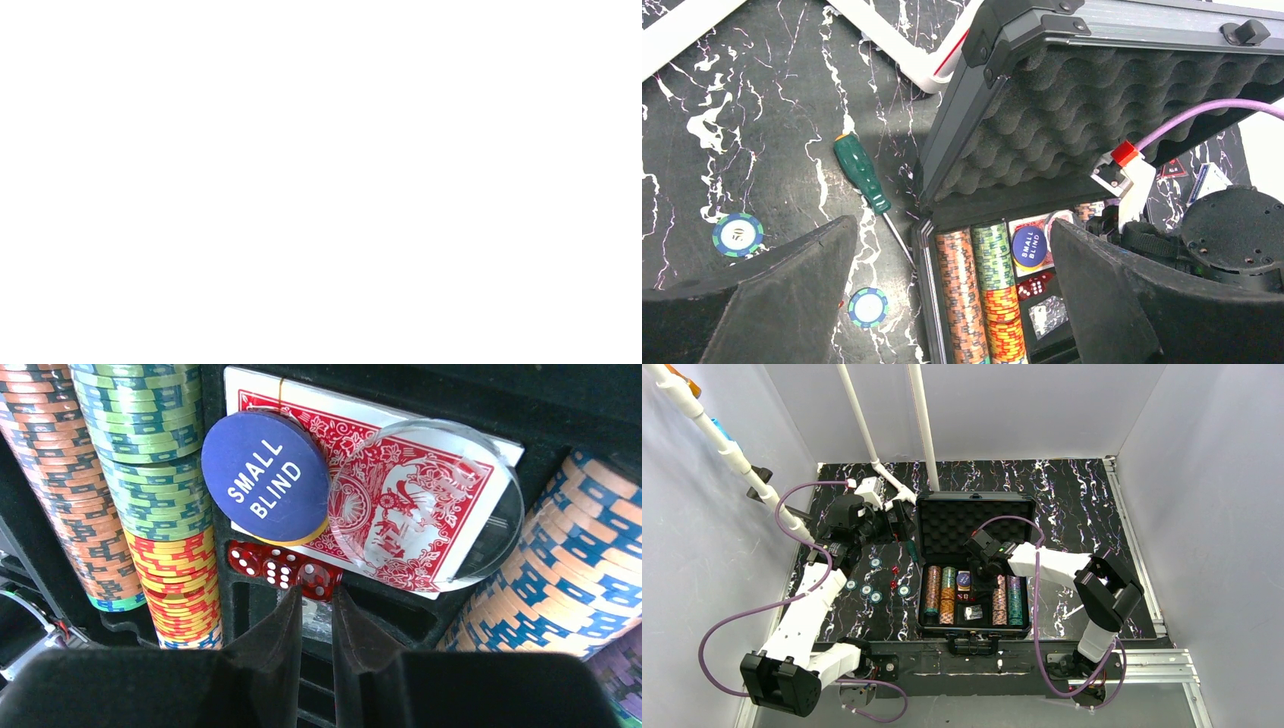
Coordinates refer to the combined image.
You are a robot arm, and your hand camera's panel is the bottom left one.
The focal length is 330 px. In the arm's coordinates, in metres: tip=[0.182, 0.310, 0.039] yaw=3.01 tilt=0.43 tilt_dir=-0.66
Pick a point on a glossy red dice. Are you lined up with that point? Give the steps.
Glossy red dice: pixel (280, 568)
Spot straight below the gripper: (317, 591)
Error right in the picture ≈ -0.018 m
Error up in the picture ≈ 0.009 m
Picture right, in the arm's axes = (cos(yaw), sin(yaw)) = (cos(3.01), sin(3.01)) = (-0.991, 0.131)
Picture up, in the arm's axes = (-sin(yaw), cos(yaw)) = (-0.131, -0.991)
Move = error right × picture right + error up × picture up = -0.018 × (-0.991, 0.131) + 0.009 × (-0.131, -0.991) = (0.017, -0.011) m
Goal = tip + move = (0.182, 0.310) + (0.017, -0.011) = (0.199, 0.299) m
Distance to move = √(0.017² + (-0.011)²) = 0.02025 m
Lined up (within 0.02 m)? 0.02025 ≥ 0.02, so no
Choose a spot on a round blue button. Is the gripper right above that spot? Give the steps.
Round blue button: pixel (265, 477)
Spot straight below the gripper: (317, 591)
Error right in the picture ≈ -0.015 m
Error up in the picture ≈ 0.058 m
Picture right, in the arm's axes = (cos(yaw), sin(yaw)) = (cos(3.01), sin(3.01)) = (-0.991, 0.131)
Picture up, in the arm's axes = (-sin(yaw), cos(yaw)) = (-0.131, -0.991)
Move = error right × picture right + error up × picture up = -0.015 × (-0.991, 0.131) + 0.058 × (-0.131, -0.991) = (0.007, -0.059) m
Goal = tip + move = (0.182, 0.310) + (0.007, -0.059) = (0.189, 0.251) m
Distance to move = √(0.007² + (-0.059)²) = 0.059 m
Lined up (within 0.02 m)? 0.059 ≥ 0.02, so no
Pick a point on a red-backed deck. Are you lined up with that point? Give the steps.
Red-backed deck: pixel (393, 508)
Spot straight below the gripper: (317, 591)
Error right in the picture ≈ 0.028 m
Error up in the picture ≈ 0.053 m
Picture right, in the arm's axes = (cos(yaw), sin(yaw)) = (cos(3.01), sin(3.01)) = (-0.991, 0.131)
Picture up, in the arm's axes = (-sin(yaw), cos(yaw)) = (-0.131, -0.991)
Move = error right × picture right + error up × picture up = 0.028 × (-0.991, 0.131) + 0.053 × (-0.131, -0.991) = (-0.035, -0.049) m
Goal = tip + move = (0.182, 0.310) + (-0.035, -0.049) = (0.147, 0.261) m
Distance to move = √((-0.035)² + (-0.049)²) = 0.060 m
Lined up (within 0.02 m)? 0.060 ≥ 0.02, so no
